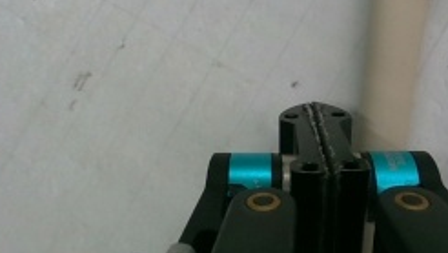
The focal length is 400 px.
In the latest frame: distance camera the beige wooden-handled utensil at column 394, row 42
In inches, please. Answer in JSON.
{"answer_in": 4.2}
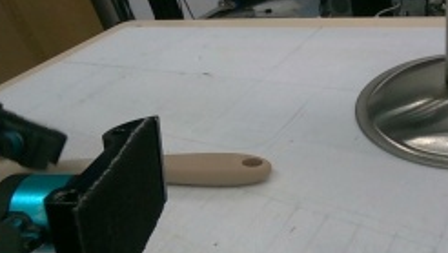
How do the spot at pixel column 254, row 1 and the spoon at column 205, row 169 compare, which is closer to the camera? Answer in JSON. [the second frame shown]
{"answer": "spoon at column 205, row 169"}
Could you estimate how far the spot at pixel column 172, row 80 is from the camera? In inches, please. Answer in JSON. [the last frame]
{"answer_in": 17.7}
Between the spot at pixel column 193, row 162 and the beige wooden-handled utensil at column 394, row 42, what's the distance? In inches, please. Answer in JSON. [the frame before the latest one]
{"answer_in": 2.8}
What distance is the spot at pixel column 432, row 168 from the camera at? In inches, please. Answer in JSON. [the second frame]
{"answer_in": 8.7}
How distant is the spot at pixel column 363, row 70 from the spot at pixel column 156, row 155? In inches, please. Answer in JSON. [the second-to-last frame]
{"answer_in": 2.8}
